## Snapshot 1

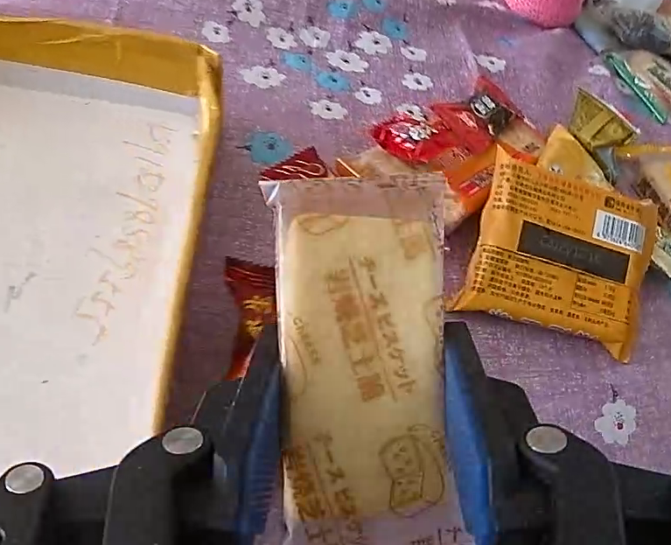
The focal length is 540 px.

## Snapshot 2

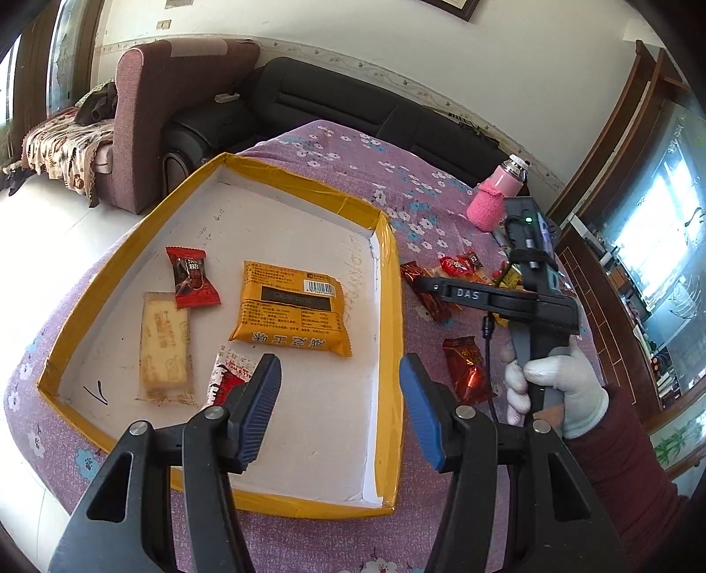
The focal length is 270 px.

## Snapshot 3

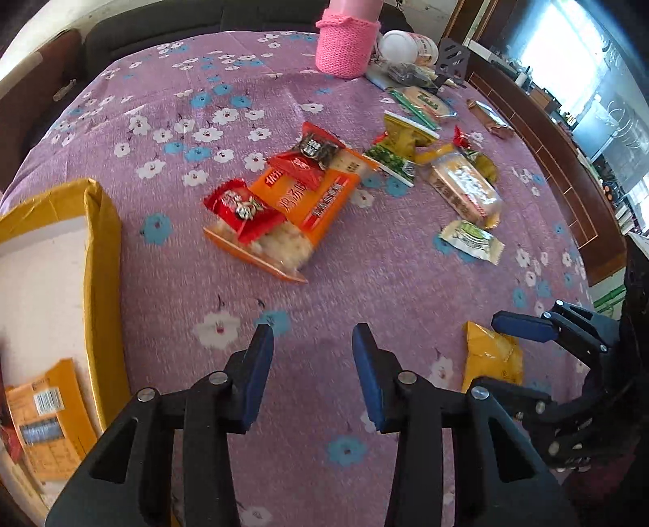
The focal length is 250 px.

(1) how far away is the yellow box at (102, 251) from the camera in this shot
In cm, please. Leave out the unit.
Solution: 10.6
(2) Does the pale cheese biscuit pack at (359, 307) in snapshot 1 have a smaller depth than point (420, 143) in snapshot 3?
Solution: Yes
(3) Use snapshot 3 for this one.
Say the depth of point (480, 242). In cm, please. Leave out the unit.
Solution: 18.6
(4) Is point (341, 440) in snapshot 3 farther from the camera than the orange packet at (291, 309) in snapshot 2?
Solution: No
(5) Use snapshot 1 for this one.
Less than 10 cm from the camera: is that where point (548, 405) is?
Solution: No
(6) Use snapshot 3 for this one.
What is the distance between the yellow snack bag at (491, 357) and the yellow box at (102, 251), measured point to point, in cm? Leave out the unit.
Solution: 25.1
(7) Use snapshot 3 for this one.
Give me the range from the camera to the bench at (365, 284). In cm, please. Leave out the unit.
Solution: 16.1
